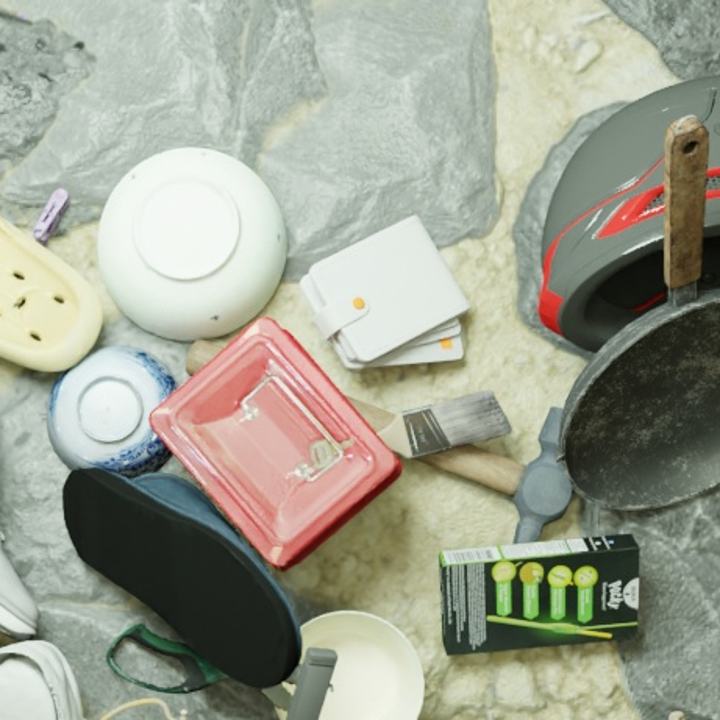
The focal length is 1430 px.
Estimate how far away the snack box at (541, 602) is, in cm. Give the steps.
Opposite edges: (442, 603), (643, 584)
Actual span across the view ≈ 15.7 cm
Span in pixels = sqrt((643 - 442)^2 + (603 - 584)^2) = 202 px
Depth = focal length * actual span / span in pixels = 1430 * 15.7 / 202 = 111.1 cm
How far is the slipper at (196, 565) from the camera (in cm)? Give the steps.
Opposite edges: (69, 472), (300, 658)
Actual span across the view ≈ 22.2 cm
Span in pixels = sqrt((300 - 69)^2 + (658 - 472)^2) = 297 px
Depth = focal length * actual span / span in pixels = 1430 * 22.2 / 297 = 106.9 cm
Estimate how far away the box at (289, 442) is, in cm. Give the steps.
Opposite edges: (202, 366), (343, 526)
Actual span across the view ≈ 16.0 cm
Span in pixels = sqrt((343 - 202)^2 + (526 - 366)^2) = 213 px
Depth = focal length * actual span / span in pixels = 1430 * 16.0 / 213 = 107.4 cm
